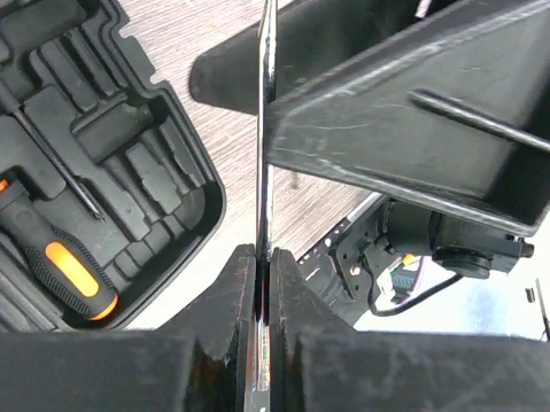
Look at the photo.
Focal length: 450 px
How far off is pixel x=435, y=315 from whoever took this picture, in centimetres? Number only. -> 60.0
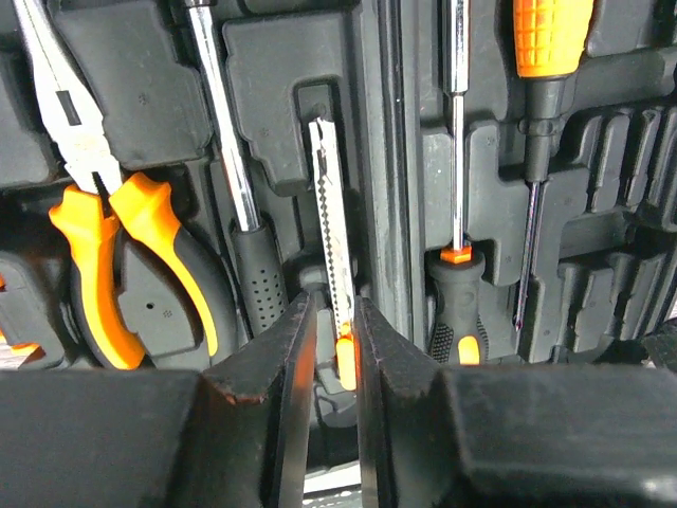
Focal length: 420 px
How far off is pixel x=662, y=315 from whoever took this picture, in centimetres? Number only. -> 22.3
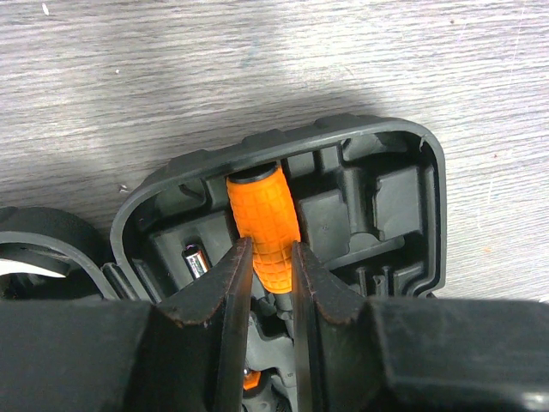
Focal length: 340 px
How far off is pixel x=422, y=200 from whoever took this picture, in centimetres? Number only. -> 16.1
